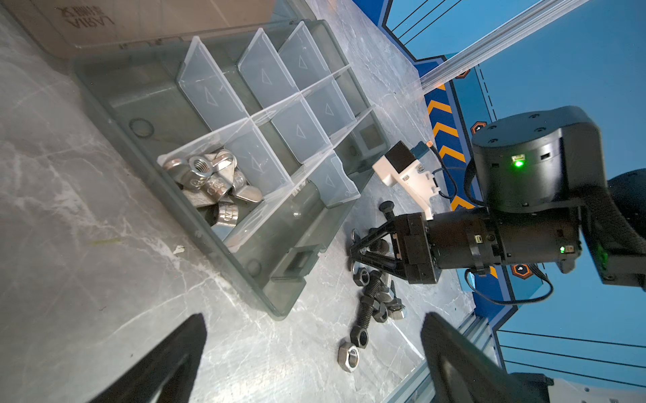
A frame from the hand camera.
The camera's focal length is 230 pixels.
<question>Using the camera's axis convention (x right, y down, z forward), give the vector in centimeters that goes from the gripper's fingertips to the black bolt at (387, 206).</question>
<answer>(12.2, -3.8, 28.6)</answer>
<question>Compute the offset of the hex nut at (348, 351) from the fingertips (where they meet when closed) in the camera frame, x right, y down, z forward, in centimeters.</question>
<answer>(3.9, 11.1, 15.9)</answer>
